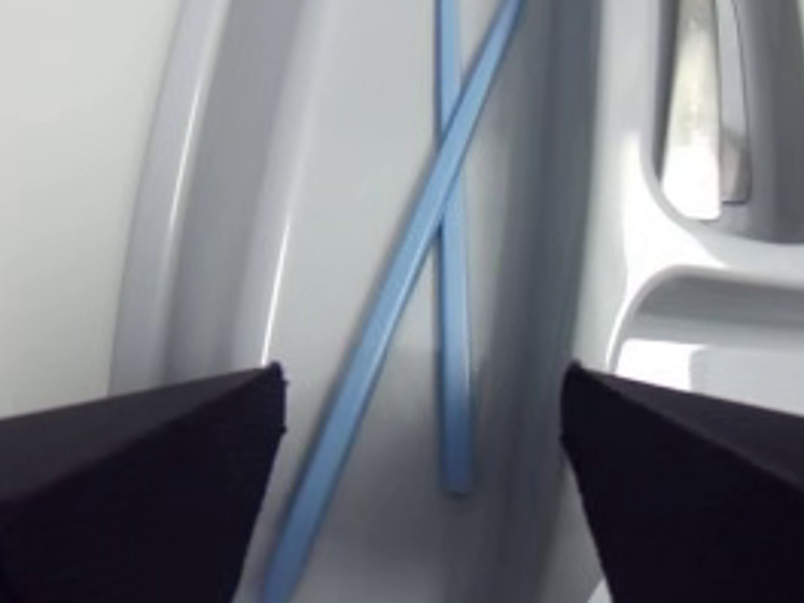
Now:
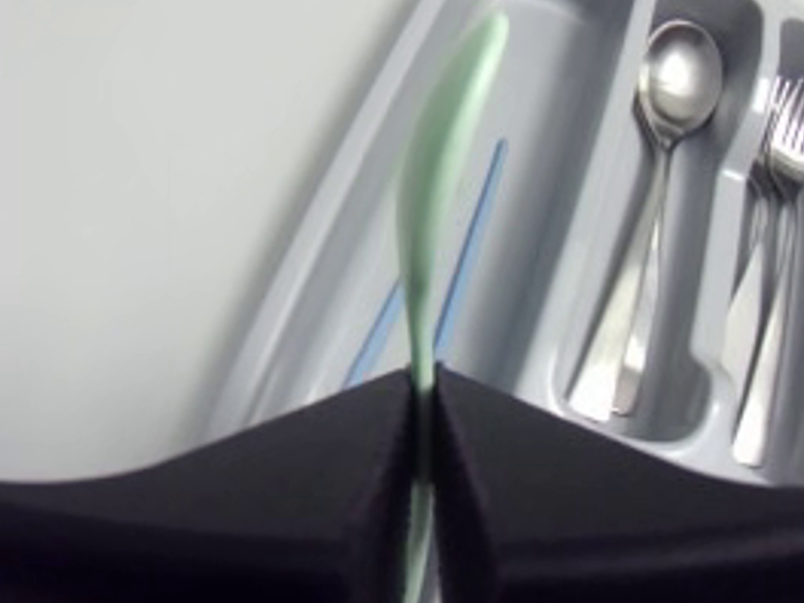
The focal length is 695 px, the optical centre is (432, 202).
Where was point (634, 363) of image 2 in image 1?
[735, 127]
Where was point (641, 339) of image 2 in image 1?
[734, 91]
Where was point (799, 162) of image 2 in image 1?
out of view
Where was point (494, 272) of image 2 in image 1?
[504, 40]
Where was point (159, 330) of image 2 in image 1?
[59, 260]
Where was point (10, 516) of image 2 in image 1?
on the gripper
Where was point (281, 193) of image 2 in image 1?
[177, 17]
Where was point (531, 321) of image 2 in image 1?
[584, 93]
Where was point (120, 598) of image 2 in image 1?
on the gripper
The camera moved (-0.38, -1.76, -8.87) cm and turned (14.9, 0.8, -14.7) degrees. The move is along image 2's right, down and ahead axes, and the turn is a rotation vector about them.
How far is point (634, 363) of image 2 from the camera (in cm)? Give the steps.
In image 1: (735, 127)
Lens distortion: too large to triangulate
Depth by eye ≈ 26.2 cm
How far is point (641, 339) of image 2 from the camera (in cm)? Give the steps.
In image 1: (734, 91)
Lens distortion: too large to triangulate
Depth by eye ≈ 26.7 cm
